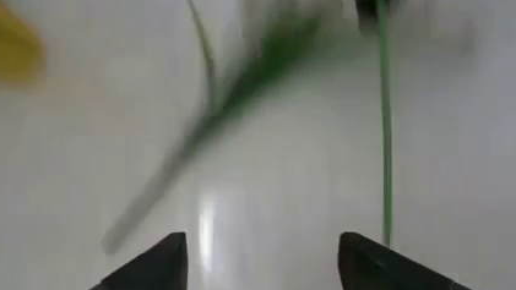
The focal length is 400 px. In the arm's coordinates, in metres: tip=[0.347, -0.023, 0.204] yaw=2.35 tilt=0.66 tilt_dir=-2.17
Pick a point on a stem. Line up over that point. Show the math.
Stem: pixel (385, 119)
Where the gripper would land: (283, 286)
Gap right in the image ≈ 0.088 m
Gap up in the image ≈ 0.128 m
Image right, in the arm's axes = (cos(yaw), sin(yaw)) = (cos(2.35), sin(2.35)) = (-0.703, 0.711)
Image up, in the arm's axes = (-sin(yaw), cos(yaw)) = (-0.711, -0.703)
Move = gap right × image right + gap up × image up = 0.088 × (-0.703, 0.711) + 0.128 × (-0.711, -0.703) = (-0.153, -0.027) m
New position = tip + move = (0.347, -0.023) + (-0.153, -0.027) = (0.194, -0.050) m
Distance to move = √((-0.153)² + (-0.027)²) = 0.155 m
Lined up before the move (within 0.02 m)? 0.155 ≥ 0.02, so no
